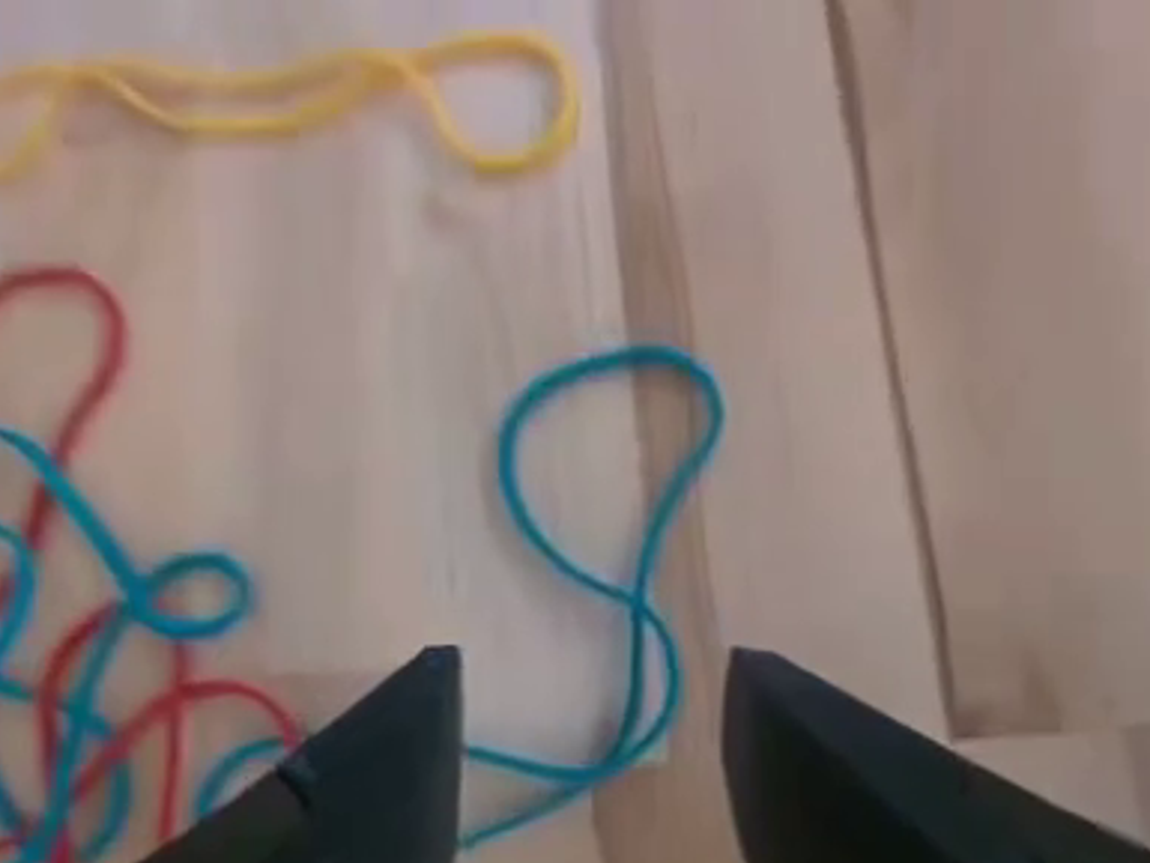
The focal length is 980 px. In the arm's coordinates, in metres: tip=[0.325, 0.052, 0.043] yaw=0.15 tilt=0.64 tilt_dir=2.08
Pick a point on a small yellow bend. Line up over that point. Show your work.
Small yellow bend: at (327, 85)
Spot straight below the gripper: (667, 720)
Offset right in the picture ≈ -0.065 m
Offset up in the picture ≈ 0.132 m
Picture right, in the arm's axes = (cos(yaw), sin(yaw)) = (cos(0.15), sin(0.15)) = (0.989, 0.149)
Picture up, in the arm's axes = (-sin(yaw), cos(yaw)) = (-0.149, 0.989)
Move = offset right × picture right + offset up × picture up = -0.065 × (0.989, 0.149) + 0.132 × (-0.149, 0.989) = (-0.084, 0.121) m
Target = tip + move = (0.325, 0.052) + (-0.084, 0.121) = (0.241, 0.173) m
Length of the move = √((-0.084)² + 0.121²) = 0.147 m
Lined up before the move (within 0.02 m)? 0.147 ≥ 0.02, so no
